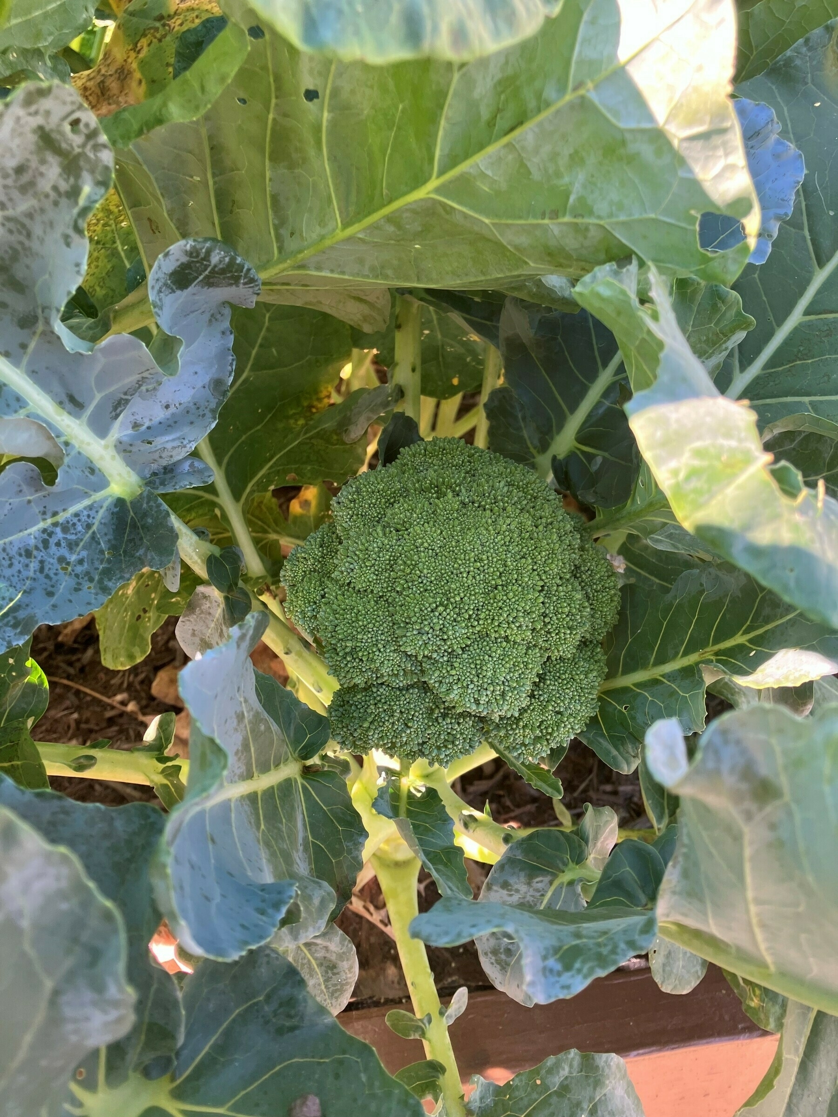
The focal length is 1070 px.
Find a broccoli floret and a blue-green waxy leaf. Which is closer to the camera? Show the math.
Broccoli floret: pixel (454, 606), depth ≈ 46.2 cm
Blue-green waxy leaf: pixel (256, 811), depth ≈ 41.5 cm
Depths: 41.5 < 46.2
Answer: blue-green waxy leaf
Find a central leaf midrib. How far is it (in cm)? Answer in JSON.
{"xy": [457, 169], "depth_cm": 38.7}
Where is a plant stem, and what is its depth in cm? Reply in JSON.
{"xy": [107, 763], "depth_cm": 51.4}
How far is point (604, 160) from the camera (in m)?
0.38
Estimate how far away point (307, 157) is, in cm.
40.4
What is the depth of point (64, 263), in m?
0.37
